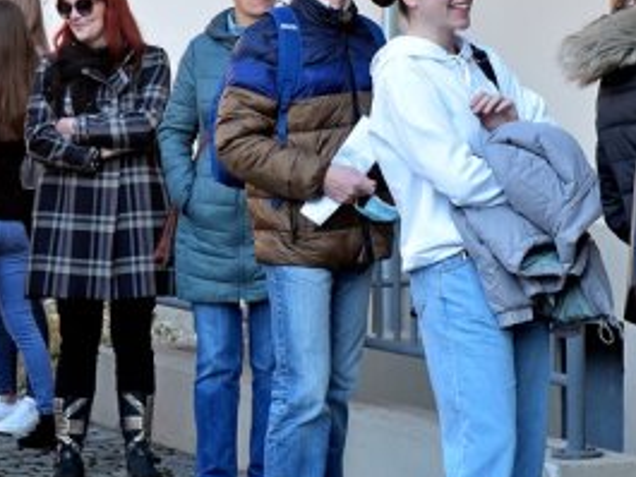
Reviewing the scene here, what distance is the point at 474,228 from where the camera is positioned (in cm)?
613

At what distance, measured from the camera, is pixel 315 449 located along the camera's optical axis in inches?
280

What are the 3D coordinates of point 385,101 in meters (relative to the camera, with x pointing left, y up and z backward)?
(-0.16, 0.32, -6.21)

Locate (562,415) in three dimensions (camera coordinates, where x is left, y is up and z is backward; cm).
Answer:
(-72, -52, -775)

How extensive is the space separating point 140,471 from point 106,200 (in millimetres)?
988

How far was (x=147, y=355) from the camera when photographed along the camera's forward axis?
8990 mm

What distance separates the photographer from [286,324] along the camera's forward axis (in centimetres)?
699

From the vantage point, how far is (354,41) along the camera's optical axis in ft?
23.0

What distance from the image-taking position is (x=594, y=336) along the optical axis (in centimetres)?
761

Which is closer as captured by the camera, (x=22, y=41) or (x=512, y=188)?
(x=512, y=188)

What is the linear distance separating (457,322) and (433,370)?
147 millimetres

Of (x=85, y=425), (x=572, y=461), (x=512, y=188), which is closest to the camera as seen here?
(x=512, y=188)

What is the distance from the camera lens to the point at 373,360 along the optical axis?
33.5 ft

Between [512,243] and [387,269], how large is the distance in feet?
9.15

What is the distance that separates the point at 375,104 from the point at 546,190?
1.58 feet

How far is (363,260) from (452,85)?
910 mm

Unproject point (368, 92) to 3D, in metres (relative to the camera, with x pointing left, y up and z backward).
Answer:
(-0.13, 0.39, -6.99)

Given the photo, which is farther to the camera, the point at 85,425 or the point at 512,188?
the point at 85,425

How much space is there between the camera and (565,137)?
617 centimetres

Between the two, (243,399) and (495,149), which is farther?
(243,399)

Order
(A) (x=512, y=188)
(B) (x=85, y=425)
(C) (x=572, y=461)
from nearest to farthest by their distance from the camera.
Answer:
(A) (x=512, y=188) → (C) (x=572, y=461) → (B) (x=85, y=425)

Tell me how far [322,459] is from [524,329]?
3.56ft

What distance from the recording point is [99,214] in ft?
28.5
